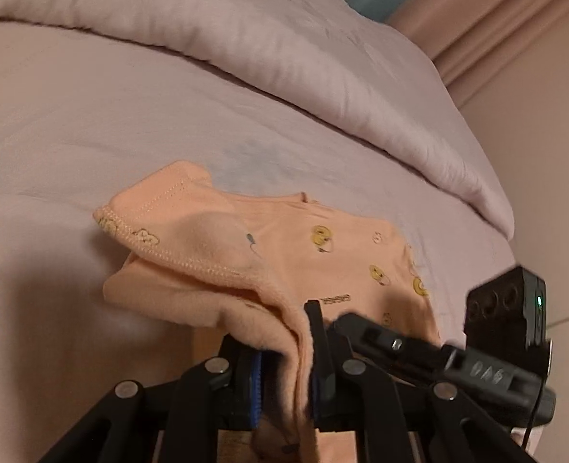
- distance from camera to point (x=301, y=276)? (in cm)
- 24.0 centimeters
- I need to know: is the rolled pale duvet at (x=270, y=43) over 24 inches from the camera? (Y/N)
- N
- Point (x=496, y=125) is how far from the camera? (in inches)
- 47.0 inches
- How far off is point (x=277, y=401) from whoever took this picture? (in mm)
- 80 millimeters
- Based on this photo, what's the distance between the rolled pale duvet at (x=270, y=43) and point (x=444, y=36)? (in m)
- 1.217 meters
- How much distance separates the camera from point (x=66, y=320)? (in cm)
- 14.0 centimeters
